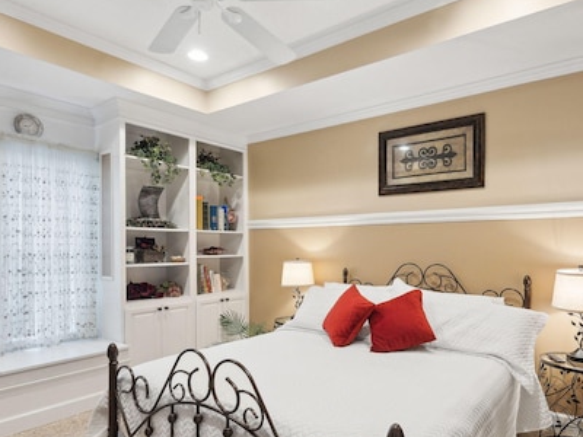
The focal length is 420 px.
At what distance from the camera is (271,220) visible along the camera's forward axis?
15.4 ft

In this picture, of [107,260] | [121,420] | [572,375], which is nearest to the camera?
[121,420]

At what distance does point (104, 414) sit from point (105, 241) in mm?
2114

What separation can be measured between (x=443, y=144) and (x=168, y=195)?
278 centimetres

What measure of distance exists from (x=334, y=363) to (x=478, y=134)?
7.03 ft

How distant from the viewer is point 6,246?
11.9ft

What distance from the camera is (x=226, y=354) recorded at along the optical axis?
2.46 metres

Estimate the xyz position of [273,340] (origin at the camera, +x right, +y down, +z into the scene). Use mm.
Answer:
(-116, 828, 2819)

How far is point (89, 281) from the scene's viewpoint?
4044 millimetres

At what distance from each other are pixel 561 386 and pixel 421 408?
6.17ft

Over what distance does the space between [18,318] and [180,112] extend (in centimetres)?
225

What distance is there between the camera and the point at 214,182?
4.93 meters

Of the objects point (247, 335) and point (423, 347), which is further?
point (247, 335)

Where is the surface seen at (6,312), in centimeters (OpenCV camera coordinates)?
(-229, 77, 357)

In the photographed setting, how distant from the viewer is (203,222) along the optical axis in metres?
4.55

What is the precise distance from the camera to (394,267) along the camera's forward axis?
12.0 ft

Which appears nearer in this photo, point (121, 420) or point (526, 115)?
point (121, 420)

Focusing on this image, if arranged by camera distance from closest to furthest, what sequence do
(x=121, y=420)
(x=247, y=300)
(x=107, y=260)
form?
(x=121, y=420) → (x=107, y=260) → (x=247, y=300)

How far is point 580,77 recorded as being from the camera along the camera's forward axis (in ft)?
9.30

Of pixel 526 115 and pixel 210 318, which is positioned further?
pixel 210 318

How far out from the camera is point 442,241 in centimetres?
339

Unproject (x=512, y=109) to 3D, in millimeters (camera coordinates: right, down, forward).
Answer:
(1661, -808, 3115)

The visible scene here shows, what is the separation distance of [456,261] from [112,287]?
300 cm
